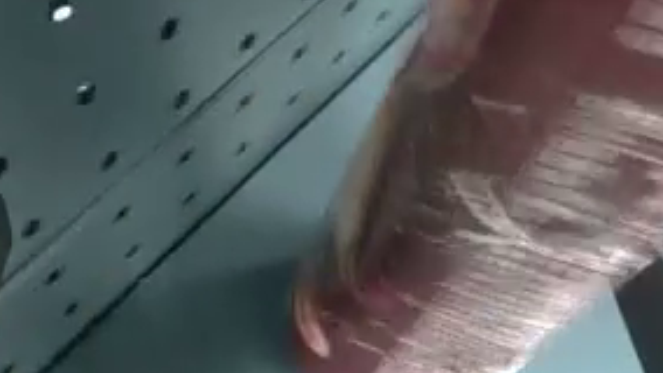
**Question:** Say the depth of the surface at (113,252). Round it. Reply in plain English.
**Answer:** Estimated at 21 cm.

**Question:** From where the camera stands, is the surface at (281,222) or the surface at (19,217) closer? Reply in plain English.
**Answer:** The surface at (19,217).

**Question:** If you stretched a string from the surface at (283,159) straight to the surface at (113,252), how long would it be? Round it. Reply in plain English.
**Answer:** About 7 cm apart.

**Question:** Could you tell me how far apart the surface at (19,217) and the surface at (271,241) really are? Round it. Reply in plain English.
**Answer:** Close to 10 cm.

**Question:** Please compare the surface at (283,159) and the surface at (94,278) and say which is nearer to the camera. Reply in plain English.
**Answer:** The surface at (94,278) is closer to the camera.

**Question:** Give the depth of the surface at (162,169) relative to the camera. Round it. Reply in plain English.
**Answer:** I'd say 20 cm.

